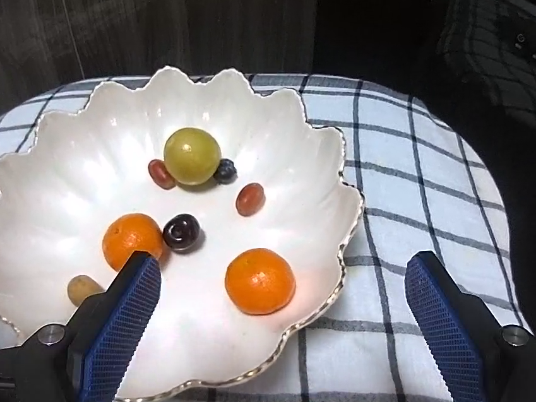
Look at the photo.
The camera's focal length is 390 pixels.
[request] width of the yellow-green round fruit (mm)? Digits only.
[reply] 48
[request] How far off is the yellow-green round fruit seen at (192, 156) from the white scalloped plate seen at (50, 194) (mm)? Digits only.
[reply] 133
